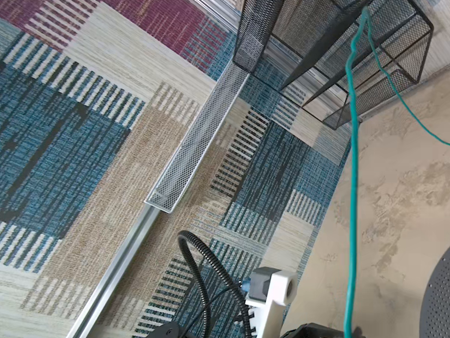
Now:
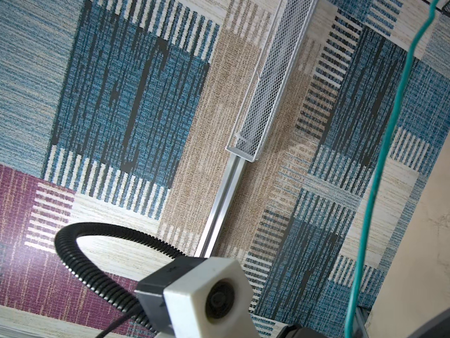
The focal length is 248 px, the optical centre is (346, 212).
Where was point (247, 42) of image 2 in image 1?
[170, 118]
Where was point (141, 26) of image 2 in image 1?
[61, 91]
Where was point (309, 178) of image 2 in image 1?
[220, 229]
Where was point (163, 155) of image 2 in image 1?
[60, 206]
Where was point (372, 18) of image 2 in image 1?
[276, 116]
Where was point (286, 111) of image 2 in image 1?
[202, 174]
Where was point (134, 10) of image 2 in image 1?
[56, 77]
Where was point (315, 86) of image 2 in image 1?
[229, 157]
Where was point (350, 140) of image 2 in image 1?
[258, 199]
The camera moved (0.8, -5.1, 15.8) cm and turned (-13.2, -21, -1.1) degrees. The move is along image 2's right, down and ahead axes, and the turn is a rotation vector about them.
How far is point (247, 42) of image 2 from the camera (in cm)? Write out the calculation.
Match in image 1: (170, 118)
Lens distortion: small, but non-square pixels can throw off triangulation
Depth ≈ 50.1 cm
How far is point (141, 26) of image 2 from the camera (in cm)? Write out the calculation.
Match in image 1: (61, 91)
Lens distortion: small, but non-square pixels can throw off triangulation
Depth ≈ 46.4 cm
